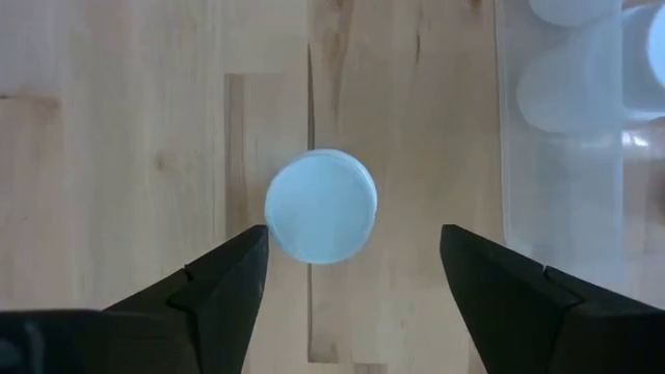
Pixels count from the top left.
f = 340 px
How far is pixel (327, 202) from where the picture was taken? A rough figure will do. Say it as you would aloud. Eleven centimetres.
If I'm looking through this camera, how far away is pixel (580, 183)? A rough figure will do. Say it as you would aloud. Seventeen centimetres.
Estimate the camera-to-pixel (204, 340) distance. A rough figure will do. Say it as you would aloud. Six centimetres.
